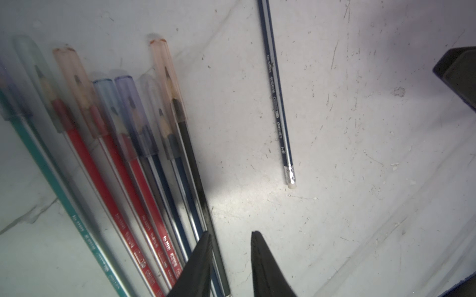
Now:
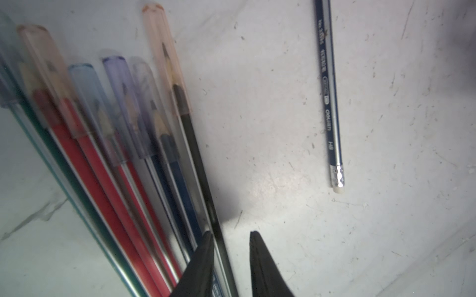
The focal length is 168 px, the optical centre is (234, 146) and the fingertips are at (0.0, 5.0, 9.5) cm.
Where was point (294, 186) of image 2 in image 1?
[256, 184]
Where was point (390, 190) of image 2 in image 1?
[334, 186]
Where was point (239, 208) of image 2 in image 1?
[211, 204]
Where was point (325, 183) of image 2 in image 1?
[282, 181]
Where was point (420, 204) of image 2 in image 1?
[359, 196]
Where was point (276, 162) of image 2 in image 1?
[240, 165]
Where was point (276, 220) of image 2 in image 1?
[242, 214]
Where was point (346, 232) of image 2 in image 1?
[302, 222]
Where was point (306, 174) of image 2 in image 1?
[265, 174]
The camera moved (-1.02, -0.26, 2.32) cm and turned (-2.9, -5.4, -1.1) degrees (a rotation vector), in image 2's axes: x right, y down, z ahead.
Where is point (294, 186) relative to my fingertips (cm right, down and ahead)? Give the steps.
Match in image 1: (256, 184)
Lens distortion: small
With the camera's turn undone = (256, 184) rotated by (2.9, 5.4, 1.1) degrees = (271, 176)
Disparity in x = 271 - 294 = -23 px
Pixels from centre = 271 - 234 = 37 px
Depth = (focal length * move right - pixels from centre * move ahead) / disparity = (168 * (-1.02) - 37 * 2.32) / (-23) = (-171.36 - 85.84) / (-23) = -257.2 / (-23) = 11.2 cm
Right of the camera ~ 4.0 cm
Down from the camera ~ 2.5 cm
Offset = (right, down, depth) - fingertips = (4.0, 2.5, 11.2) - (0.0, 5.0, 9.5) = (4.0, -2.5, 1.7) cm
Is that point where the fingertips would close? no
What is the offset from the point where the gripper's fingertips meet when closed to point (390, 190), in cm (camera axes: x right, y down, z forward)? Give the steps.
Match in image 1: (334, 186)
Lens distortion: small
With the camera's turn undone = (334, 186) rotated by (2.9, 5.4, 1.1) degrees = (355, 182)
Disparity in x = 355 - 390 = -35 px
Pixels from centre = 355 - 234 = 121 px
Depth = (focal length * move right - pixels from centre * move ahead) / disparity = (168 * (-1.02) - 121 * 2.32) / (-35) = (-171.36 - 280.72) / (-35) = -452.08 / (-35) = 12.9 cm
Right of the camera ~ 12.1 cm
Down from the camera ~ 3.2 cm
Offset = (right, down, depth) - fingertips = (12.1, 3.2, 12.9) - (0.0, 5.0, 9.5) = (12.1, -1.8, 3.4) cm
Is that point where the fingertips would close? no
